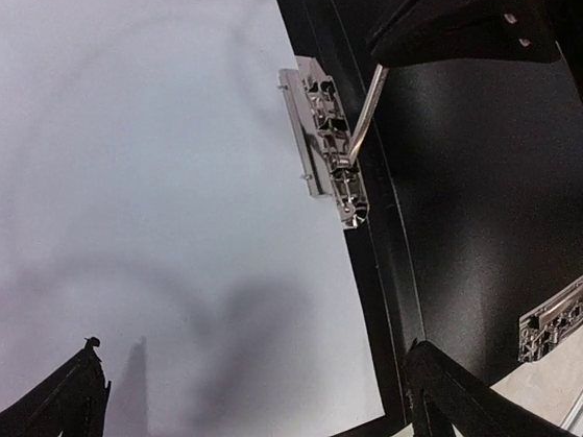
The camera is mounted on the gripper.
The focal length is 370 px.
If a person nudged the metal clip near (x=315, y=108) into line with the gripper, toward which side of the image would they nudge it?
Left
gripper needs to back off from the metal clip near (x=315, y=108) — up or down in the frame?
Down
